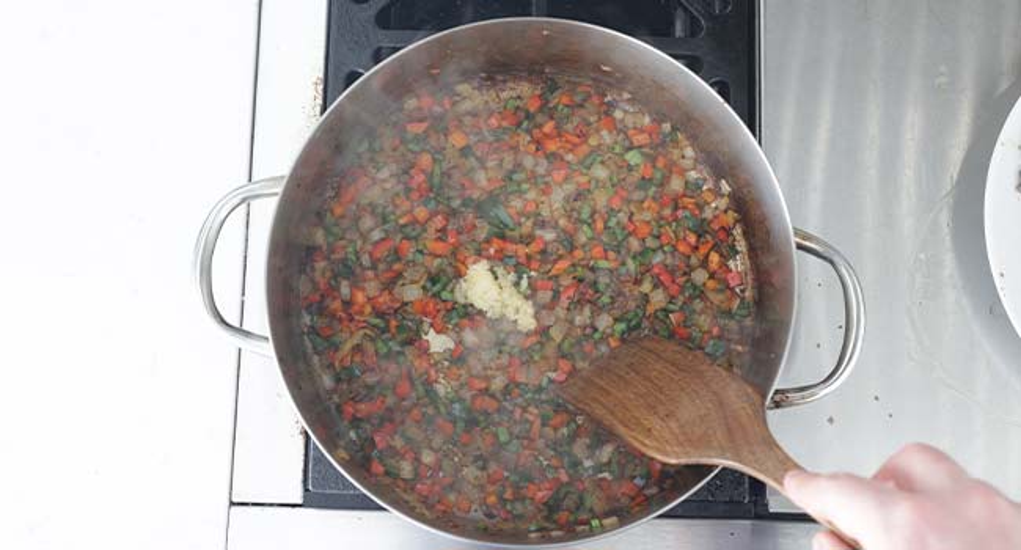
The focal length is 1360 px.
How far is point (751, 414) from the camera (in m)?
0.80
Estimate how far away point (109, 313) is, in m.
0.95
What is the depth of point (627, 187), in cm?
92.6
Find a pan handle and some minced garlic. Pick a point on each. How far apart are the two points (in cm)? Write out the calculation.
Pan handle: at (849, 324), depth ≈ 82.8 cm
Minced garlic: at (495, 294), depth ≈ 89.4 cm
Gap across the image ≈ 21.6 cm
Depth gap = 89.4 - 82.8 = 6.6 cm
Distance = sqrt(gap across the image^2 + depth gap^2) = sqrt(21.6^2 + 6.6^2) = 22.6 cm
